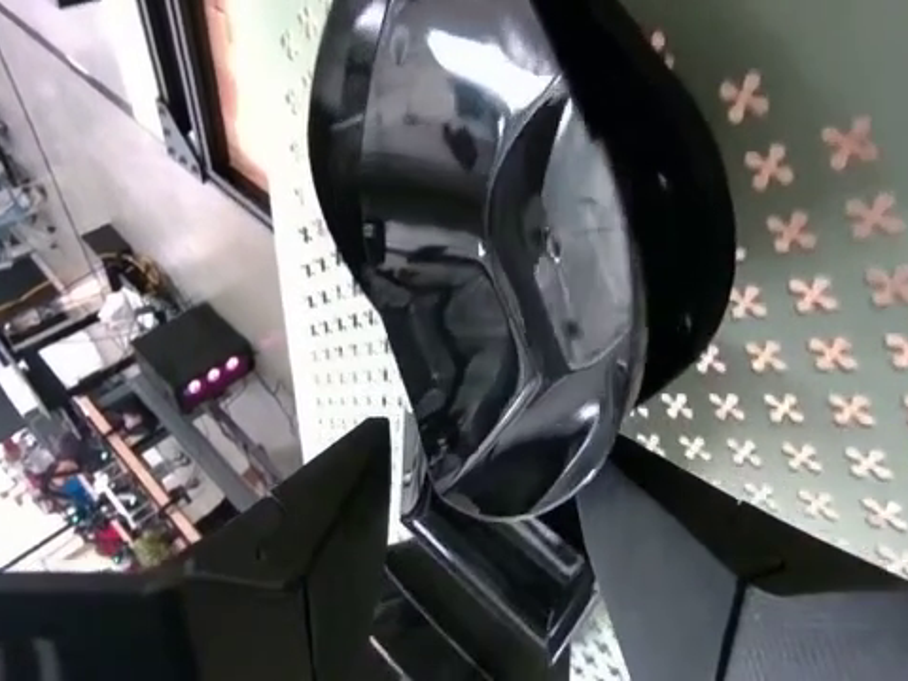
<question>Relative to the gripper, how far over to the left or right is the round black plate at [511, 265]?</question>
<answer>right 0.1 cm</answer>
